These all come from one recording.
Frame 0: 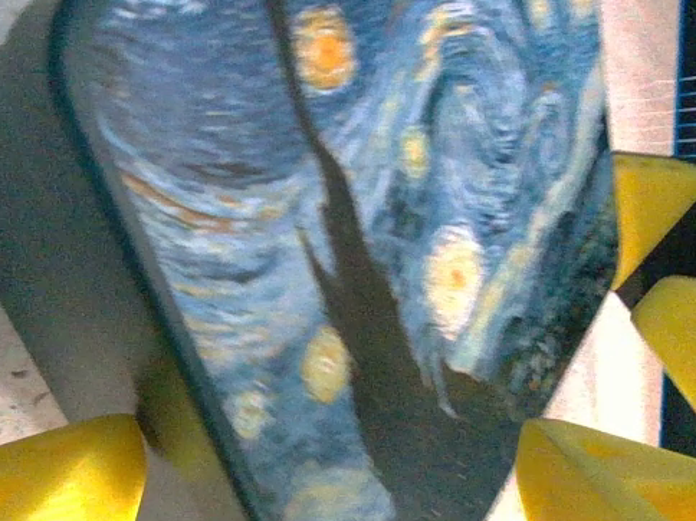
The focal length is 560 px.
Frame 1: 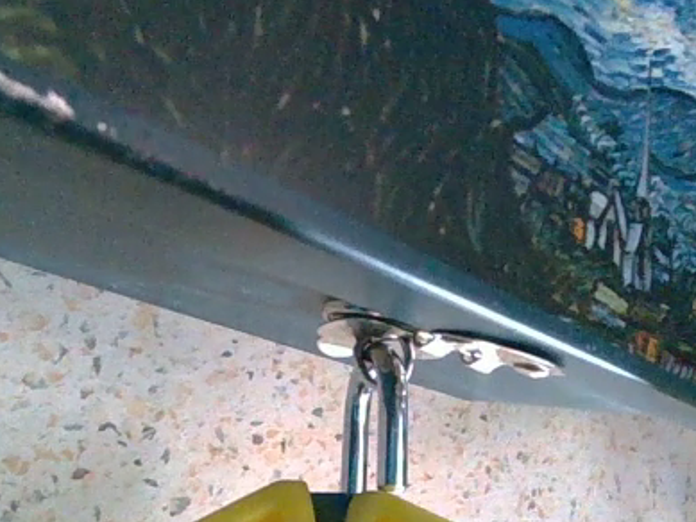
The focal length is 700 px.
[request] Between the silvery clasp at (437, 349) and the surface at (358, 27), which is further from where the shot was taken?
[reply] The silvery clasp at (437, 349)
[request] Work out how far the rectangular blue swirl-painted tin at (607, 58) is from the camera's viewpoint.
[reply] About 3.8 in
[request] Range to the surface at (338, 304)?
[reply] About 3.6 in
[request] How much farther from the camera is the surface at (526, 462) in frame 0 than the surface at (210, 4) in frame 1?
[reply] 1.4 in
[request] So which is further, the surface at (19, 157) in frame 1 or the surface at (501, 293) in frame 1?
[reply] The surface at (501, 293) in frame 1
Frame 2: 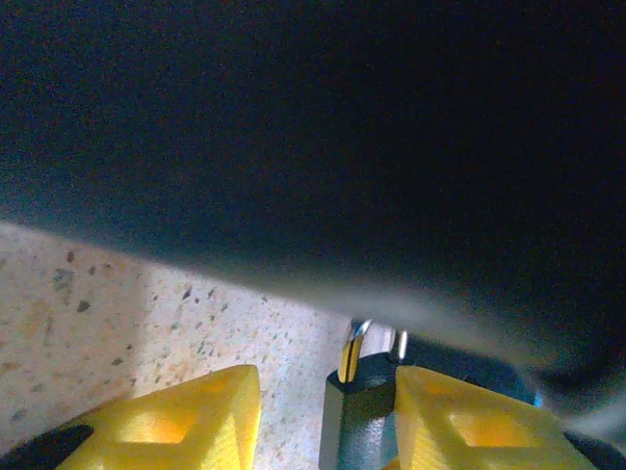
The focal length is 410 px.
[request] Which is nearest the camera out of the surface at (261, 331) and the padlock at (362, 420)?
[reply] The padlock at (362, 420)
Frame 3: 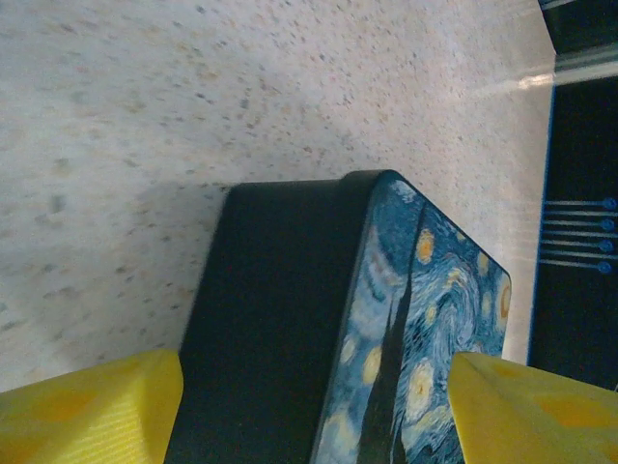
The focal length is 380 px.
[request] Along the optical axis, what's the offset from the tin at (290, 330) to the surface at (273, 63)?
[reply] About 2.6 in
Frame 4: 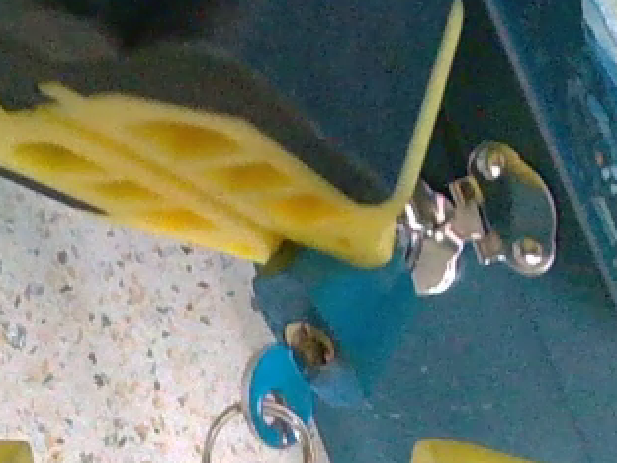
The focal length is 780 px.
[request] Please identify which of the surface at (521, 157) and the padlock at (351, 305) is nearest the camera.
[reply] The padlock at (351, 305)
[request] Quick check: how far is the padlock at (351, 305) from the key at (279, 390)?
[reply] About 3.2 in
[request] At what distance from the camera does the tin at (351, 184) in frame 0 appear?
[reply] About 3.4 in
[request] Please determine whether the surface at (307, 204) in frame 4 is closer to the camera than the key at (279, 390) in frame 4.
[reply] Yes
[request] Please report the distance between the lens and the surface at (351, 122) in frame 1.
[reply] About 2.6 in
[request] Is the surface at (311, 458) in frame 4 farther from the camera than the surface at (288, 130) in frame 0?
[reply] Yes
